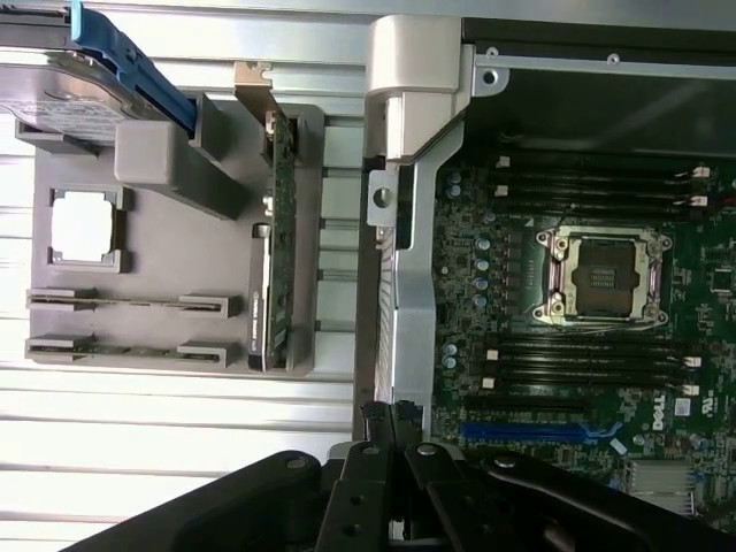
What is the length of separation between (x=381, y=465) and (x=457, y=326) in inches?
9.58

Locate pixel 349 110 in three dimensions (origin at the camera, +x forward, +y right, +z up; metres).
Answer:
(0.350, -0.014, 0.132)

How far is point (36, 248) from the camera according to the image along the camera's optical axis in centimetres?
34.0

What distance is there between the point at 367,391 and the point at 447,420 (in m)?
0.064

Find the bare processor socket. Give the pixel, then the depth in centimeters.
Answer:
(605,269), 33.4 centimeters

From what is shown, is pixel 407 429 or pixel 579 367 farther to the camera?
pixel 579 367

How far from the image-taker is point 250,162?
339 mm

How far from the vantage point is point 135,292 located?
0.341 m

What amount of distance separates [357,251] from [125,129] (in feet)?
0.607

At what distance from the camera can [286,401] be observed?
0.351m

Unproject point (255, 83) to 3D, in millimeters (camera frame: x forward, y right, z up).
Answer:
(224, -55, 99)

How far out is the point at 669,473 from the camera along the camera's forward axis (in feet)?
1.101

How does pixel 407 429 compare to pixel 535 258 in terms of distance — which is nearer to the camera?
pixel 407 429

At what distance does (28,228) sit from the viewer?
1.142ft

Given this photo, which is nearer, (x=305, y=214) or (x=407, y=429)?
(x=407, y=429)

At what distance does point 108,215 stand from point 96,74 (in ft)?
0.453

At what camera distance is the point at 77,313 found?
1.120 ft

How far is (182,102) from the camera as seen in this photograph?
0.936 ft
